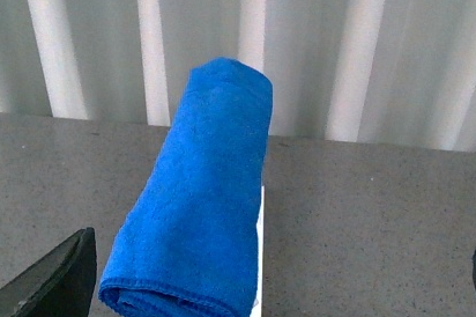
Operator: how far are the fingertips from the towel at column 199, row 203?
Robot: roughly 0.218 m
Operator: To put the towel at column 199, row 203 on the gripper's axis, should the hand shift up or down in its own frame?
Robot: down
